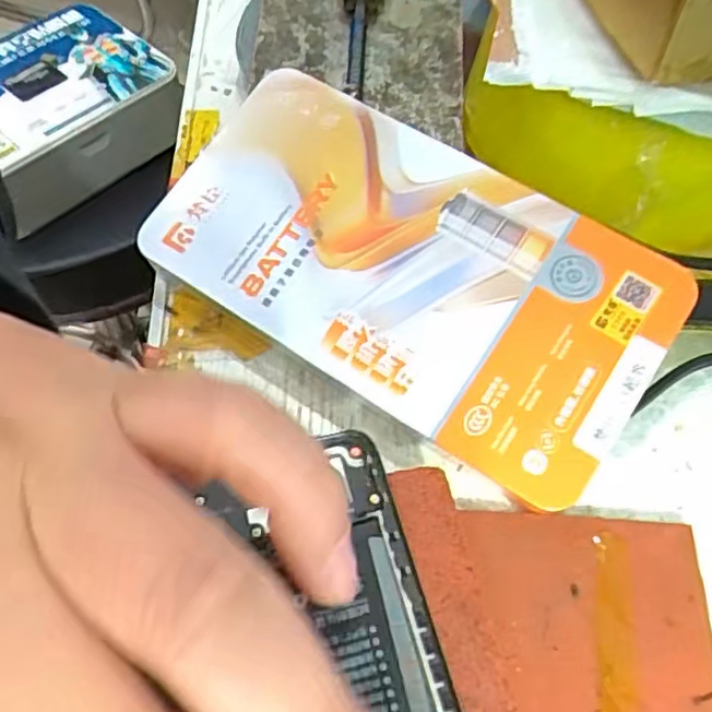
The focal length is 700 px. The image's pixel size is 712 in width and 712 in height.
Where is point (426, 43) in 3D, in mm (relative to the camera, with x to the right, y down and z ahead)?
(30, -135, 302)

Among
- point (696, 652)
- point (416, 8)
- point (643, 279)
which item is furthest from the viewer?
point (416, 8)

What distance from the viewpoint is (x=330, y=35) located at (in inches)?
12.02

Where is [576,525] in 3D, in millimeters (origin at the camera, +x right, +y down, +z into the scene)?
(66, 51, 212)

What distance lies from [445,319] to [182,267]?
0.091m

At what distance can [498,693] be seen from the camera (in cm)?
16.1

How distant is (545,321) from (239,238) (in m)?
0.106

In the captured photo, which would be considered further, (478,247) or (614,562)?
(478,247)

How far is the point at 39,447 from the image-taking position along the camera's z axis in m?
0.118

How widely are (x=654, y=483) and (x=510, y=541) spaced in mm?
56

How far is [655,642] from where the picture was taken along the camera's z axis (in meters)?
0.194

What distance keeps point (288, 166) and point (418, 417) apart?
0.100 metres

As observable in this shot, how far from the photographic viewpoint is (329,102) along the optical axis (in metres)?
0.256

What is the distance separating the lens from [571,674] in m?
0.189

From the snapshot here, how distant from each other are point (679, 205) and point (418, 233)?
94 millimetres

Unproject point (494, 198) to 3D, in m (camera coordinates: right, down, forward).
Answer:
(0.046, -0.053, 0.234)

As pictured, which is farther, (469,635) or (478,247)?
(478,247)

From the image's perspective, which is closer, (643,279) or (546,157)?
(643,279)

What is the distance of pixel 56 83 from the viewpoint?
648mm

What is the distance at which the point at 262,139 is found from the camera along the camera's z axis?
0.252 m

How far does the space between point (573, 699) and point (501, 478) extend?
0.199 feet

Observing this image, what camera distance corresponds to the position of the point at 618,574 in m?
0.204

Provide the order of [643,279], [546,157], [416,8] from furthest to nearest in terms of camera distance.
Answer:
[416,8] > [546,157] > [643,279]
